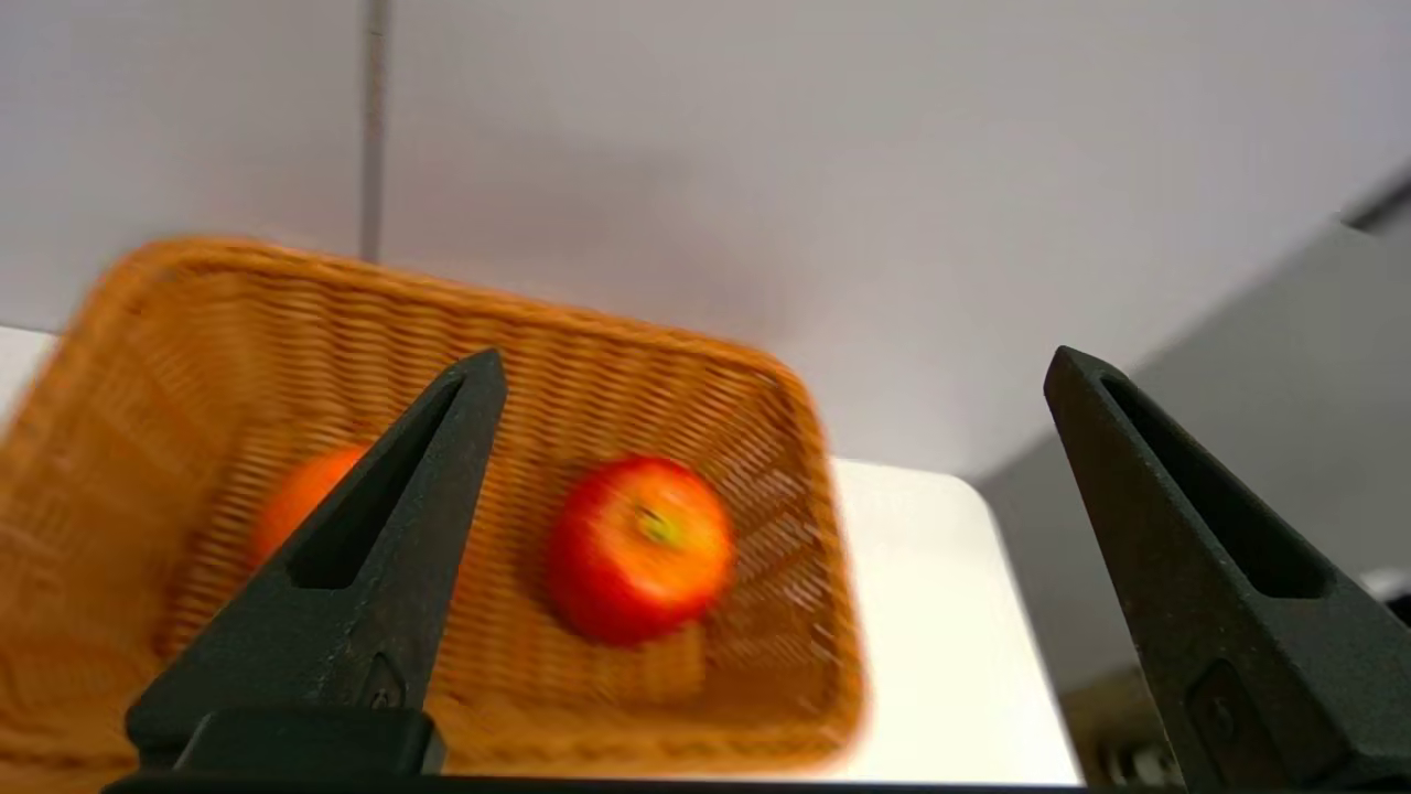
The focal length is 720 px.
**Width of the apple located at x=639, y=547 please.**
Approximately 77 millimetres.

